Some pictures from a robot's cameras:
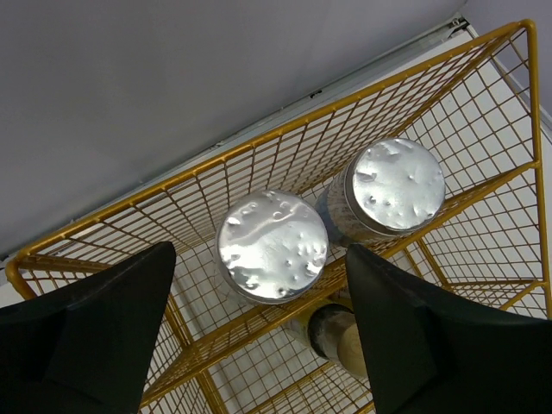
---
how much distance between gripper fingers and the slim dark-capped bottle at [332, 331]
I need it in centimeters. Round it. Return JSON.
{"result_cm": 7}
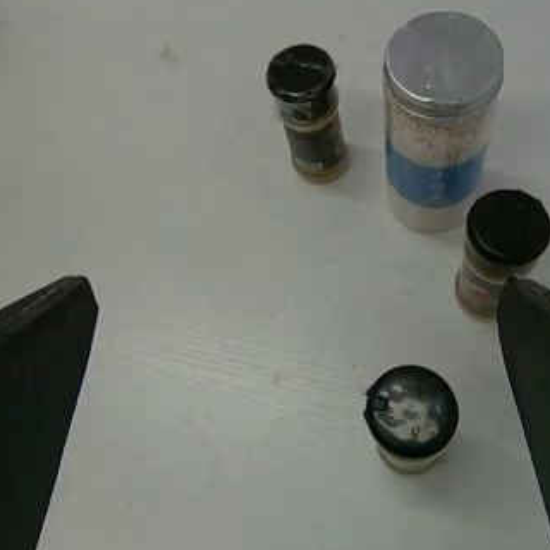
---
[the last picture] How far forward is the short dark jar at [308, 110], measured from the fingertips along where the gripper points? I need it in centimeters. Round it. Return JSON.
{"result_cm": 21}
